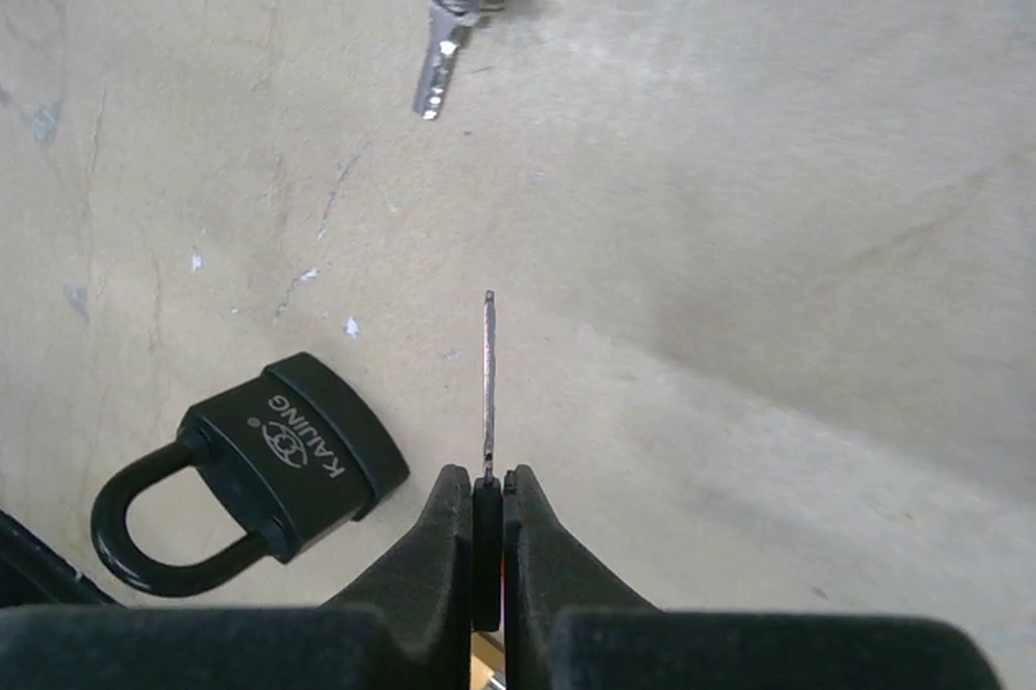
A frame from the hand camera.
For horizontal centring in the image, the black padlock has to move to the right.
In image terms, the vertical direction the black padlock must move to reach the key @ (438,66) is up.
